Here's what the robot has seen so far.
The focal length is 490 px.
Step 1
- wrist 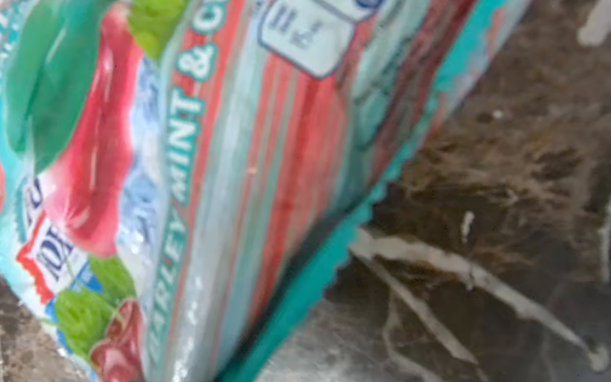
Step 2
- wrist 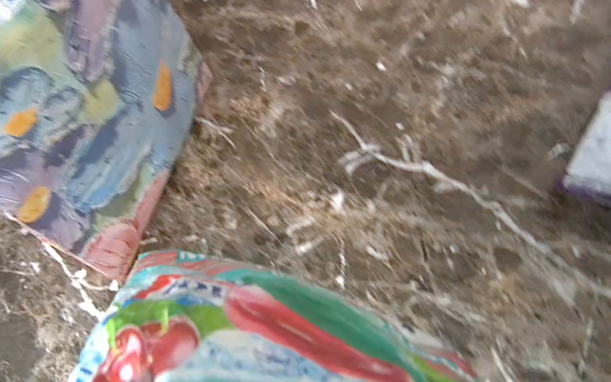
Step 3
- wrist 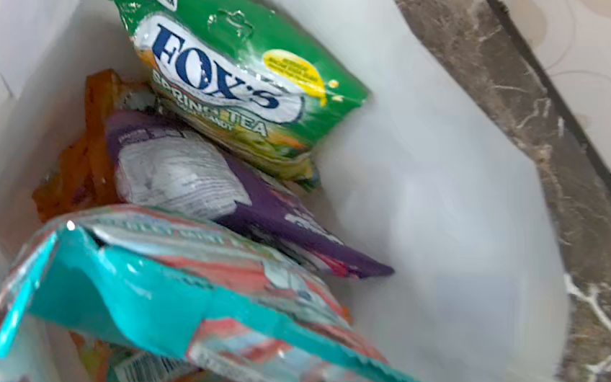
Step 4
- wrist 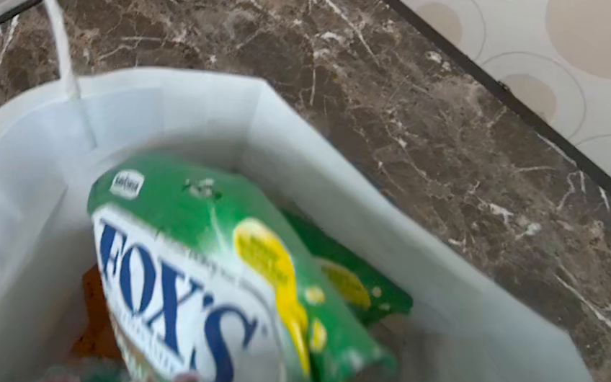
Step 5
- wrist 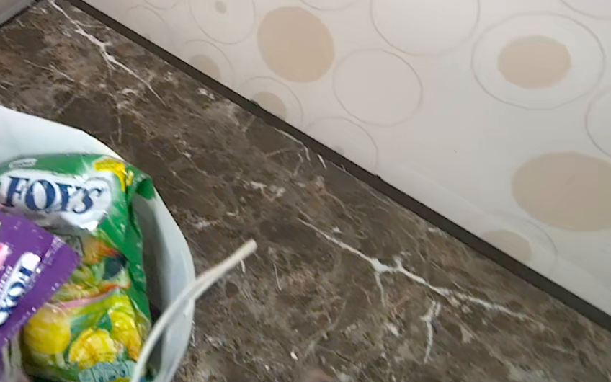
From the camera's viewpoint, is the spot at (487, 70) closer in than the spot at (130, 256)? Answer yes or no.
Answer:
no
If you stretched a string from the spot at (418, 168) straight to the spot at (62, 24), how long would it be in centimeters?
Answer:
54.3 cm
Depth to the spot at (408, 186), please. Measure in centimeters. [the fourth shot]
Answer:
49.4 cm
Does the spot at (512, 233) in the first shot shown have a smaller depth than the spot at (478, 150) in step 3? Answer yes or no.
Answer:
yes
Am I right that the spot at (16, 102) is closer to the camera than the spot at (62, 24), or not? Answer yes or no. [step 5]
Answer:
yes
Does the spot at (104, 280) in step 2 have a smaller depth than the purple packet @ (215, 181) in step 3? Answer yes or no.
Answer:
no
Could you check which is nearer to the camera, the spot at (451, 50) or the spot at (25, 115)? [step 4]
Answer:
the spot at (25, 115)
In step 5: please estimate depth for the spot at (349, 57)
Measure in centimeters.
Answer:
62.1 cm
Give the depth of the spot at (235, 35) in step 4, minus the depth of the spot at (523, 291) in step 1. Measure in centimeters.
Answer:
37.4 cm
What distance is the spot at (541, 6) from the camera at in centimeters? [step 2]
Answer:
45.1 cm
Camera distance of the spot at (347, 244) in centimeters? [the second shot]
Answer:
40.5 cm
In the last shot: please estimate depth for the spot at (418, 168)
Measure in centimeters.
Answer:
69.5 cm
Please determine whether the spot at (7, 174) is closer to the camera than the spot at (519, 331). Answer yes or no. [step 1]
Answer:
yes
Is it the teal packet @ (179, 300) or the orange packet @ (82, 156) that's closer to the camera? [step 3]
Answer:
the teal packet
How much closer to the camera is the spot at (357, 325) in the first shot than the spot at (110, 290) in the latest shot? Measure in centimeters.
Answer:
13.0 cm
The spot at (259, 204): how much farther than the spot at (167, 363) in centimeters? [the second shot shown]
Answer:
33.5 cm
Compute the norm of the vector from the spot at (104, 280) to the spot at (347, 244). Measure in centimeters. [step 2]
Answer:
21.2 cm
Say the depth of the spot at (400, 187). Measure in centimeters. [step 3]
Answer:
24.4 cm
